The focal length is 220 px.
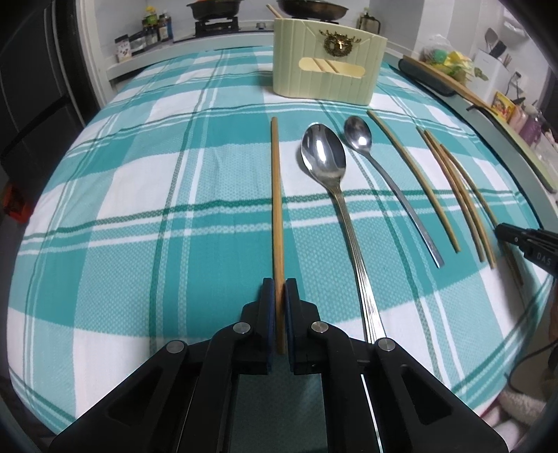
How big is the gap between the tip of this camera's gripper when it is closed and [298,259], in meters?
0.023

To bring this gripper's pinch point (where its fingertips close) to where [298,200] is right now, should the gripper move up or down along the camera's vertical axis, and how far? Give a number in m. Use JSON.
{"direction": "up", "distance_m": 0.058}

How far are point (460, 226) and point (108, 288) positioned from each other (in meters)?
0.313

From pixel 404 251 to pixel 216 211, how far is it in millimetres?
145

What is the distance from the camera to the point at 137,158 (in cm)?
19.2

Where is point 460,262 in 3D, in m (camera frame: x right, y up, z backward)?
(0.163, -0.028, -0.137)

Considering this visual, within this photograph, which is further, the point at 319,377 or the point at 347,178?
the point at 347,178

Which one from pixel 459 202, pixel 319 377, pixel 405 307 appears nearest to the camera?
pixel 319 377

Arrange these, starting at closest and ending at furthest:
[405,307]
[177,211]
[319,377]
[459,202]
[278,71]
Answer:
1. [319,377]
2. [405,307]
3. [177,211]
4. [459,202]
5. [278,71]

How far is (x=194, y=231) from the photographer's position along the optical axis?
0.478ft

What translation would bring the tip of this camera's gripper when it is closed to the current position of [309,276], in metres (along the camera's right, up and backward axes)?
(0.020, 0.006, -0.001)

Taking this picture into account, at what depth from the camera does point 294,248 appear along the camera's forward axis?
5.58 inches

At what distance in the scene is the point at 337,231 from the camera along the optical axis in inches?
5.90

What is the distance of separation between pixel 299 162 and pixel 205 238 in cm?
10.7

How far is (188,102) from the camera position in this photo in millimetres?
264

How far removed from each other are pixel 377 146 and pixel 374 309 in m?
0.183

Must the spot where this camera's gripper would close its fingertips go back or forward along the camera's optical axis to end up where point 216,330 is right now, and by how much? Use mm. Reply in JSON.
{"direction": "back", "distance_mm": 20}

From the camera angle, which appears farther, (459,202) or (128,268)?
(459,202)

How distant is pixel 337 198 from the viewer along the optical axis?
164 mm

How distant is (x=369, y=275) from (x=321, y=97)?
0.267m

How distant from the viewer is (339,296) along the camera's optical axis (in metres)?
0.124

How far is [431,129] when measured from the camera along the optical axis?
26.8cm

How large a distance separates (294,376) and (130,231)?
15.5cm

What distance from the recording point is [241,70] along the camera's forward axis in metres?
0.354

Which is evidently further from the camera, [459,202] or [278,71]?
[278,71]

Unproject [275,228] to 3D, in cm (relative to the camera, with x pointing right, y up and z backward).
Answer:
(-0.1, 0.2, -14.8)

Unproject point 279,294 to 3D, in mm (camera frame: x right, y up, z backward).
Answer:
(1, -37, -121)
